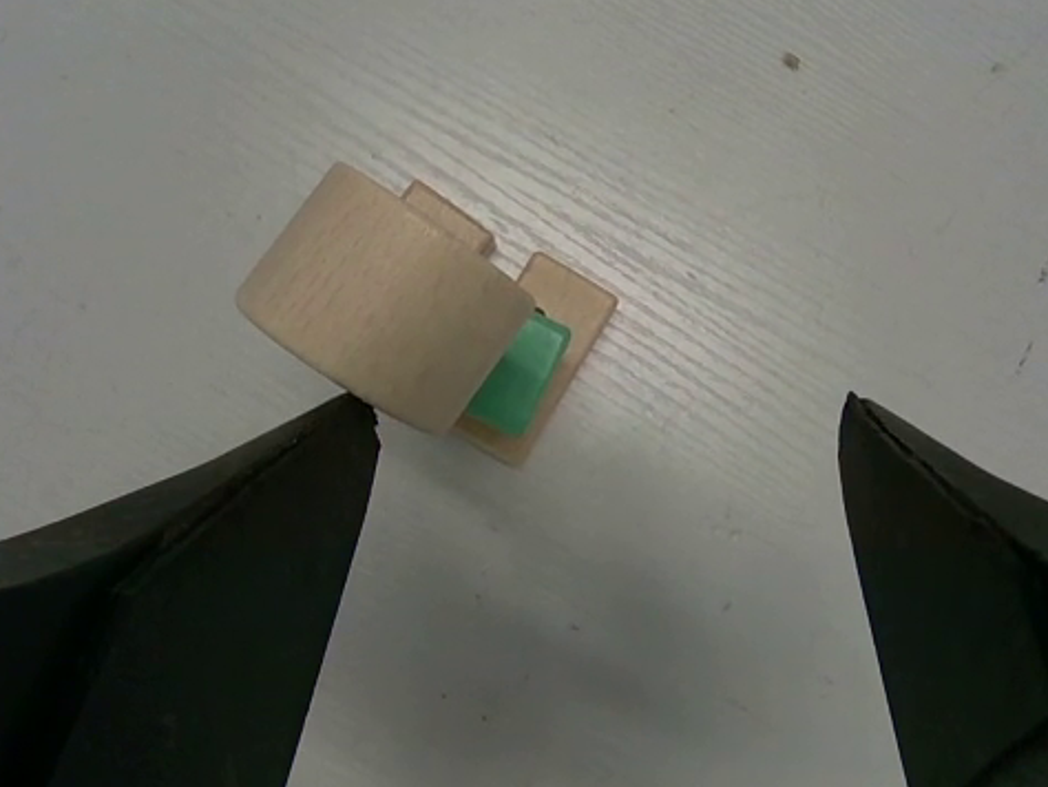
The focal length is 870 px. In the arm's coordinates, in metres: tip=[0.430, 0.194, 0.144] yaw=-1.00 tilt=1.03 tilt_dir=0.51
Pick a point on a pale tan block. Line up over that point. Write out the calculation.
Pale tan block: at (580, 303)
Spot straight below the gripper: (580, 431)
Gap right in the picture ≈ -0.001 m
Gap up in the picture ≈ 0.039 m
Picture right, in the arm's axes = (cos(yaw), sin(yaw)) = (cos(-1.00), sin(-1.00)) = (0.540, -0.841)
Picture up, in the arm's axes = (-sin(yaw), cos(yaw)) = (0.841, 0.540)
Move = gap right × picture right + gap up × picture up = -0.001 × (0.540, -0.841) + 0.039 × (0.841, 0.540) = (0.032, 0.022) m
Target = tip + move = (0.430, 0.194) + (0.032, 0.022) = (0.462, 0.216) m
Length of the move = √(0.032² + 0.022²) = 0.039 m
Lined up before moving (within 0.02 m)? 0.039 ≥ 0.02, so no
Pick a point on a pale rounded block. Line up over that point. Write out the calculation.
Pale rounded block: at (363, 288)
Spot straight below the gripper: (580, 431)
Gap right in the picture ≈ -0.038 m
Gap up in the picture ≈ 0.020 m
Picture right, in the arm's axes = (cos(yaw), sin(yaw)) = (cos(-1.00), sin(-1.00)) = (0.540, -0.841)
Picture up, in the arm's axes = (-sin(yaw), cos(yaw)) = (0.841, 0.540)
Move = gap right × picture right + gap up × picture up = -0.038 × (0.540, -0.841) + 0.020 × (0.841, 0.540) = (-0.004, 0.043) m
Target = tip + move = (0.430, 0.194) + (-0.004, 0.043) = (0.426, 0.237) m
Length of the move = √((-0.004)² + 0.043²) = 0.043 m
Lined up before moving (within 0.02 m)? 0.043 ≥ 0.02, so no
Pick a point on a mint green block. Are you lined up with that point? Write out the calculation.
Mint green block: at (505, 403)
Spot straight below the gripper: (580, 431)
Gap right in the picture ≈ -0.021 m
Gap up in the picture ≈ 0.006 m
Picture right, in the arm's axes = (cos(yaw), sin(yaw)) = (cos(-1.00), sin(-1.00)) = (0.540, -0.841)
Picture up, in the arm's axes = (-sin(yaw), cos(yaw)) = (0.841, 0.540)
Move = gap right × picture right + gap up × picture up = -0.021 × (0.540, -0.841) + 0.006 × (0.841, 0.540) = (-0.006, 0.021) m
Target = tip + move = (0.430, 0.194) + (-0.006, 0.021) = (0.424, 0.215) m
Length of the move = √((-0.006)² + 0.021²) = 0.022 m
Lined up (within 0.02 m)? 0.022 ≥ 0.02, so no
